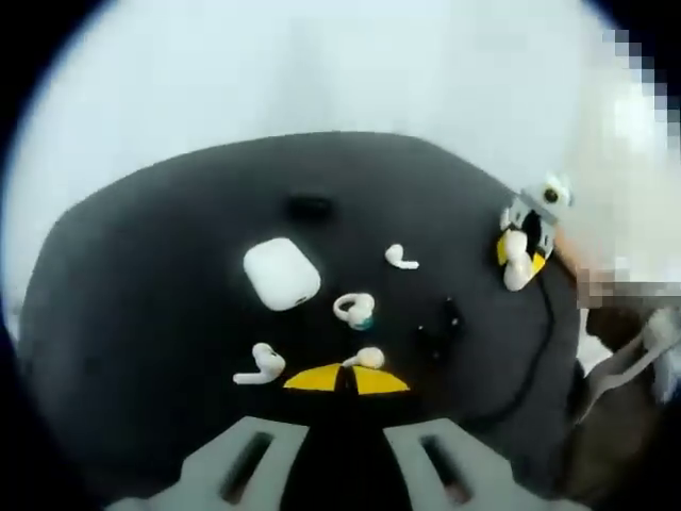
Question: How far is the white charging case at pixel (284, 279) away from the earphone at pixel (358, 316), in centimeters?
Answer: 5.5 centimeters

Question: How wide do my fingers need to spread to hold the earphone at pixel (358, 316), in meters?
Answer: 0.027 meters

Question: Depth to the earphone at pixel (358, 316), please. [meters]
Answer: 0.143 meters

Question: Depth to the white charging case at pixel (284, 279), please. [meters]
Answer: 0.149 meters

